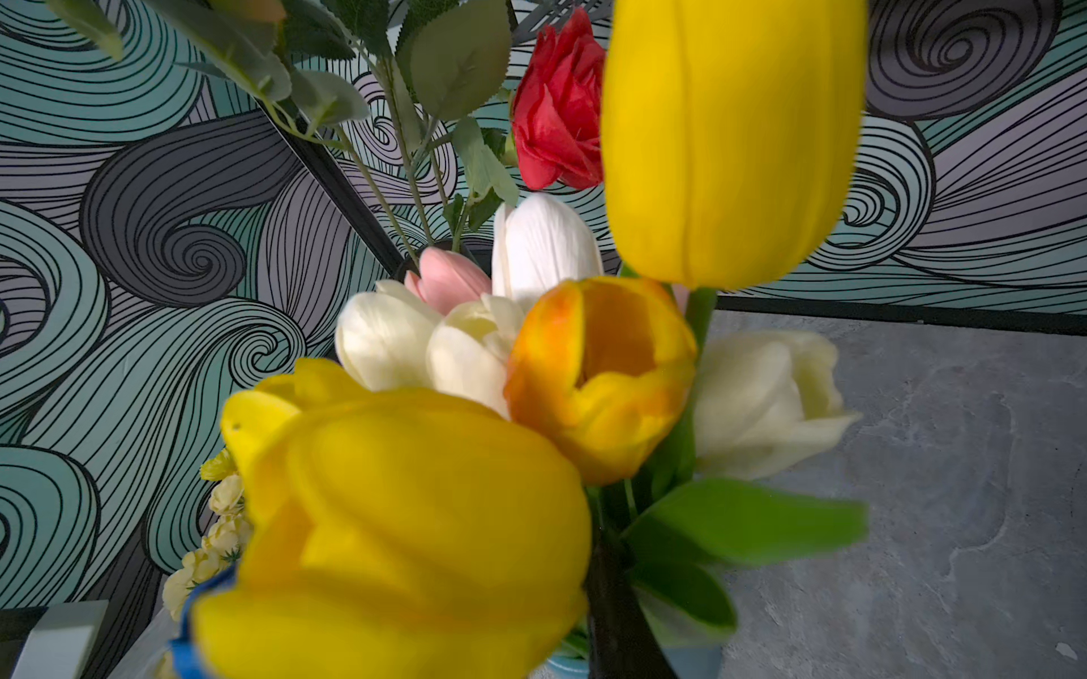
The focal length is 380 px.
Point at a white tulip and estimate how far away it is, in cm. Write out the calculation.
Pixel: (545, 244)
Endpoints: (492, 268), (585, 224)
Size in pixels = sqrt((585 - 492)**2 + (268 - 224)**2) = 103 px
Real size ~ 3.0 cm
Distance = focal length * real size / size in pixels = 380 * 3.0 / 103 = 11.1 cm
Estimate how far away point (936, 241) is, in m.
0.383
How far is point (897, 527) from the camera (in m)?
0.302
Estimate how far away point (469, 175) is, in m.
0.242
